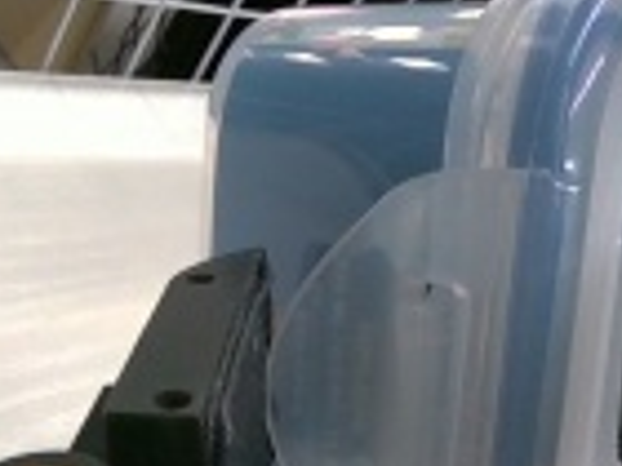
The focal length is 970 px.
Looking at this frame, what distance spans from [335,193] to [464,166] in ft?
0.089

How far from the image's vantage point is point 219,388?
0.273 ft

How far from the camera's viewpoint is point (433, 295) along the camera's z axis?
0.341 ft

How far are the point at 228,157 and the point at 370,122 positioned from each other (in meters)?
0.028

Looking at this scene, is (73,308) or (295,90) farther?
(73,308)

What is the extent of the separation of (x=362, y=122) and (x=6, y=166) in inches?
4.04

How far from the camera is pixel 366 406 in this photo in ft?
0.374

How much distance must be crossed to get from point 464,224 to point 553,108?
15 millimetres

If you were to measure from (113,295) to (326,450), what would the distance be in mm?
76

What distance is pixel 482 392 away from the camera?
0.329 ft

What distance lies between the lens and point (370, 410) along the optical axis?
0.114m

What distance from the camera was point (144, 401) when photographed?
0.079 m

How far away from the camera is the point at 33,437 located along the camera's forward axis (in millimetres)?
148

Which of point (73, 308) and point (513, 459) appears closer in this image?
point (513, 459)

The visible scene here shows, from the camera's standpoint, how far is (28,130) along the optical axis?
213 millimetres

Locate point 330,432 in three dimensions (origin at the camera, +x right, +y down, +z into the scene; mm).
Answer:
(3, 25, 120)

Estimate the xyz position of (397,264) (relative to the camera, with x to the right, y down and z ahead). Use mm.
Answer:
(10, 4, 107)

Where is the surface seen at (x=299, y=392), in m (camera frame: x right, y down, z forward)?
(-0.001, 0.021, 0.122)

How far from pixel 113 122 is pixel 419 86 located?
0.133 meters

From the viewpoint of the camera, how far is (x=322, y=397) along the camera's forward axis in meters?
0.120
